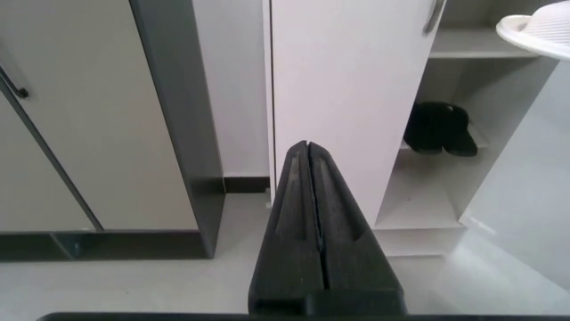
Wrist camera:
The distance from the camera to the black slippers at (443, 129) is 66.2 cm.
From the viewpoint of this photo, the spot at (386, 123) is 52.6 cm away.
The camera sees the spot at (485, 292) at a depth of 76.4 cm.
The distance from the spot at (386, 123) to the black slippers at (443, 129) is 22.4 cm.
